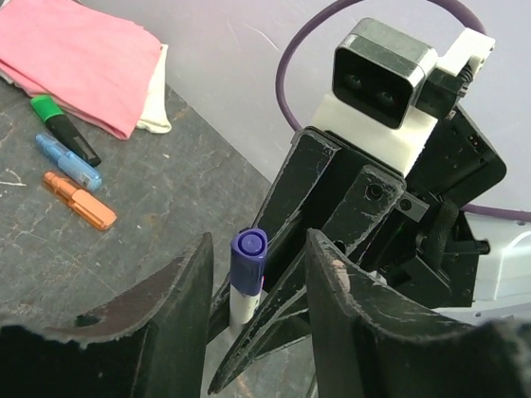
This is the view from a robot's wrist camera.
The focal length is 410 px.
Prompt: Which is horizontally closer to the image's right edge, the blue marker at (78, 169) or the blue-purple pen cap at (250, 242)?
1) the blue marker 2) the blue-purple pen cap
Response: 2) the blue-purple pen cap

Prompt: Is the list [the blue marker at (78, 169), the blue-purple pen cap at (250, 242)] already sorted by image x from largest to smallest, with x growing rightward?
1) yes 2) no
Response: 2) no

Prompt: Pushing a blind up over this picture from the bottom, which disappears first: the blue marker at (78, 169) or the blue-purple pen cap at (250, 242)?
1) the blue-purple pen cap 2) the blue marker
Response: 1) the blue-purple pen cap

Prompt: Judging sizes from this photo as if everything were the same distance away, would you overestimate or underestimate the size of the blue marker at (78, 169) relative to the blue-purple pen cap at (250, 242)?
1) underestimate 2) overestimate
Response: 1) underestimate

